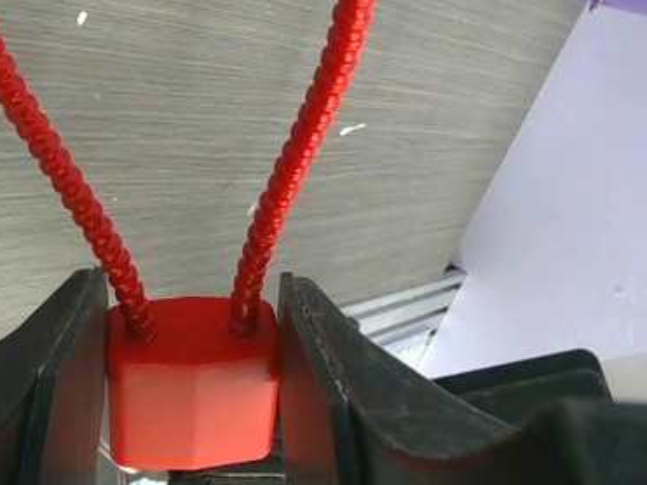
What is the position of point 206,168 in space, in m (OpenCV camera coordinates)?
(-0.063, -0.039, 0.394)

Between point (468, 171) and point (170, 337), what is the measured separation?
1.865ft

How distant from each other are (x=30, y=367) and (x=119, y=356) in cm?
4.8

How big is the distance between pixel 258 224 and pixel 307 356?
37 millimetres

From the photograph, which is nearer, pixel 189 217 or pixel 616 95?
pixel 189 217

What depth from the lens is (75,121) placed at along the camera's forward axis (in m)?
0.306

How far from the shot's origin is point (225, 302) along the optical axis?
0.486ft

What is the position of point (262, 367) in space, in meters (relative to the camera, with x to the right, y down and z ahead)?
(-0.012, 0.023, 0.141)

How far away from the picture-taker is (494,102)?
64.3 centimetres

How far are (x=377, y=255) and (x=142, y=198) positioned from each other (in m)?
0.297

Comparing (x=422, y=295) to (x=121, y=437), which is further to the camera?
(x=422, y=295)

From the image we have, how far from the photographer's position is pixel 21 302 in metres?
0.338

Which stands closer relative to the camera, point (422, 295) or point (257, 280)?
point (257, 280)

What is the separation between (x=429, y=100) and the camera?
0.554m

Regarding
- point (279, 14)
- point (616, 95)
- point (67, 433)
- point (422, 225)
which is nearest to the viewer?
point (67, 433)

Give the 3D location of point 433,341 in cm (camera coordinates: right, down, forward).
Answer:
(11.4, 10.5, 85.4)

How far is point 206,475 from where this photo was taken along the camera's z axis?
0.574 feet

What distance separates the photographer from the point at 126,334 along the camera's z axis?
138 mm

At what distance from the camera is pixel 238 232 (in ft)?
1.473

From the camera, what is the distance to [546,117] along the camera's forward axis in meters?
0.746

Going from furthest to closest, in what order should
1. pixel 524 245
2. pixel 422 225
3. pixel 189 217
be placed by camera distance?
1. pixel 524 245
2. pixel 422 225
3. pixel 189 217

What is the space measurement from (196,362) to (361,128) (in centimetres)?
37.7

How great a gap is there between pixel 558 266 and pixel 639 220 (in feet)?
0.272
